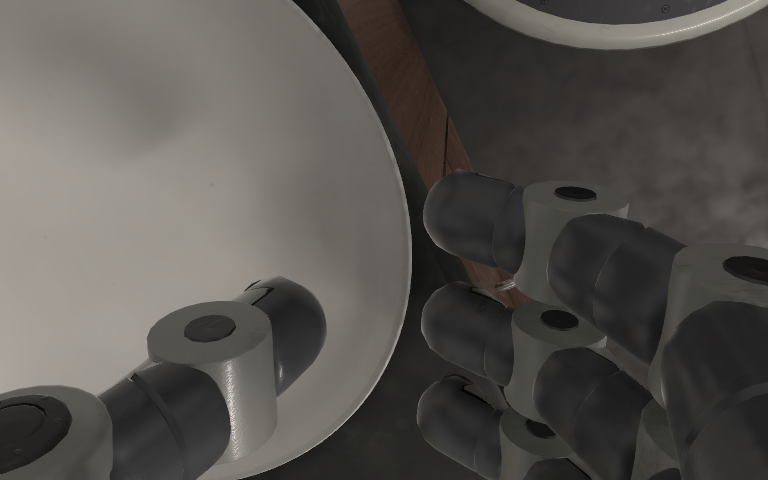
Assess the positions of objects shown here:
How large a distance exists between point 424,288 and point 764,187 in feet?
3.266

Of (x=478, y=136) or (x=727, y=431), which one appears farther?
(x=478, y=136)

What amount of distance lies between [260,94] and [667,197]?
0.978 m

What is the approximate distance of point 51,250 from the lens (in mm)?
212

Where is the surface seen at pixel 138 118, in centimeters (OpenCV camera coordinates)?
(-7.8, -3.9, 18.9)

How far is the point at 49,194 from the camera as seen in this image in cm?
20.3

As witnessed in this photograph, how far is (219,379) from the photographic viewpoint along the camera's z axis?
0.387 ft

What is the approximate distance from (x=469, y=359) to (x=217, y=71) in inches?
4.38

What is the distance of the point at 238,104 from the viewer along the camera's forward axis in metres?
0.182

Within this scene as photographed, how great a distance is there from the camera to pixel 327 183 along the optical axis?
186 mm

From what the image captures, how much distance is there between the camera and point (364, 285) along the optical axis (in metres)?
0.195

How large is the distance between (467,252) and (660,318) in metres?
0.049

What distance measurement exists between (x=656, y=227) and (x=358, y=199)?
0.973 m

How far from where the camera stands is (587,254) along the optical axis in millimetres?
109

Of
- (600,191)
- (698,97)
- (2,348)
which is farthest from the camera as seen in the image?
(698,97)

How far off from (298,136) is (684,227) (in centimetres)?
100.3

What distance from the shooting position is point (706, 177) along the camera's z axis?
0.989 metres

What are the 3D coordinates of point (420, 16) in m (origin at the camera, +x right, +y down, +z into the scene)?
(0.058, -0.353, 0.943)

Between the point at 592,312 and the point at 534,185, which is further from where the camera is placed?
the point at 534,185

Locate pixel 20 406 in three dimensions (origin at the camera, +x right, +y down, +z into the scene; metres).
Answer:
(-0.059, 0.027, 0.098)

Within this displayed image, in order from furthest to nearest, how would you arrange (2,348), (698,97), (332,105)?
(698,97) → (2,348) → (332,105)

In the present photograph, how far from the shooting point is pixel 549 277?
0.118 metres

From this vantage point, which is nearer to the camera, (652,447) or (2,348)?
(652,447)
